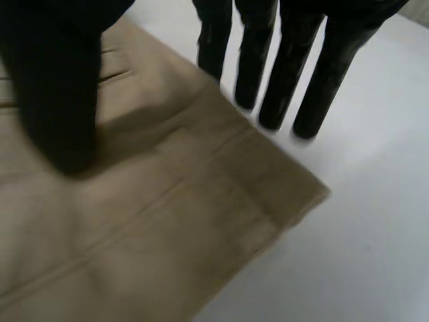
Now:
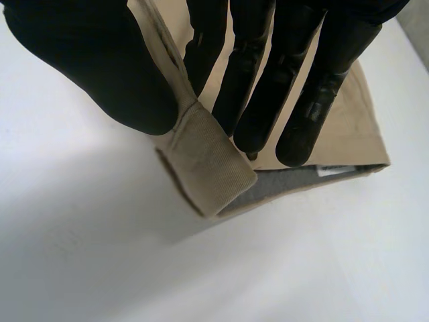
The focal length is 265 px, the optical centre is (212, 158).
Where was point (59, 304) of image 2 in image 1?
out of view
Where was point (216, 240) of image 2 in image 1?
out of view
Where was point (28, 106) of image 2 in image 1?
out of view
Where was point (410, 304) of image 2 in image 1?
out of view
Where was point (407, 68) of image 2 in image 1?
out of view
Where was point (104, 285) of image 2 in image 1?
out of view
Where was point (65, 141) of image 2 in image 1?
out of view
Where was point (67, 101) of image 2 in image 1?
out of view
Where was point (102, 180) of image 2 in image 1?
out of view
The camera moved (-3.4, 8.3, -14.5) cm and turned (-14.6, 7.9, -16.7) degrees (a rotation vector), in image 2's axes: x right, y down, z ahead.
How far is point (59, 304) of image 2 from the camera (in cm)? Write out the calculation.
Match in image 1: out of view, so can't triangulate
Depth by eye ≈ 17.1 cm
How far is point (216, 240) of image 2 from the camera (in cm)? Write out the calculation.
Match in image 1: out of view, so can't triangulate
Depth by eye ≈ 23.0 cm
